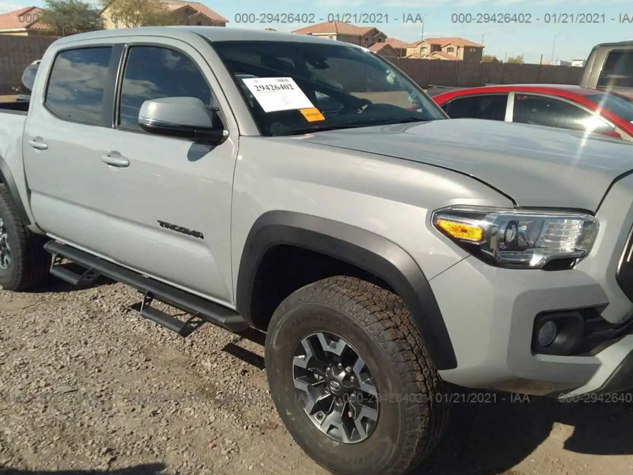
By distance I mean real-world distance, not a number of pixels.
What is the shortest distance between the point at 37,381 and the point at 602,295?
306 cm

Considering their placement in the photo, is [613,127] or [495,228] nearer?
[495,228]

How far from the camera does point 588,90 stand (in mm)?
5594

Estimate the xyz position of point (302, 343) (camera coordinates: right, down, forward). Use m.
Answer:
(-0.06, 0.47, 2.64)

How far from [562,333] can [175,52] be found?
8.09 feet

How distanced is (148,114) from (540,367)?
1.94 metres

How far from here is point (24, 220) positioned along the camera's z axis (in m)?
4.51

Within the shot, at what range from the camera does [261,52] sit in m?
3.28

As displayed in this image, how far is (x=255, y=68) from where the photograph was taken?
3.13 meters

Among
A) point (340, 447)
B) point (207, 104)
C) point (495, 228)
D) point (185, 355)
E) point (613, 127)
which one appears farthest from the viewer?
point (613, 127)

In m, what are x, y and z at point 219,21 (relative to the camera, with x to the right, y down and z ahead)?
(-8.21, -18.27, 50.49)

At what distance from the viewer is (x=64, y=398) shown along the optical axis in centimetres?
332

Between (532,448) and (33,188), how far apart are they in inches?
145

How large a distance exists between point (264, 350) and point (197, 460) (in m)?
0.60

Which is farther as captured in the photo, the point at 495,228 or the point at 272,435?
the point at 272,435

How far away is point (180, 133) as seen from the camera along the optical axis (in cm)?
285

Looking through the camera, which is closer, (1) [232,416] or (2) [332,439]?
(2) [332,439]

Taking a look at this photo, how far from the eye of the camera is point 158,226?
10.7ft

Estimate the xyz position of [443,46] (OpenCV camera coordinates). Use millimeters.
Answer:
(16103, -24242, 74922)

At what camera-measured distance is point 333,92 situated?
3.29m

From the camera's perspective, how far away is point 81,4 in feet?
165

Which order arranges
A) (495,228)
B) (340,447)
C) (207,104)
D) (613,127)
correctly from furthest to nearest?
(613,127) → (207,104) → (340,447) → (495,228)

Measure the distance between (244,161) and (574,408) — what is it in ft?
7.41
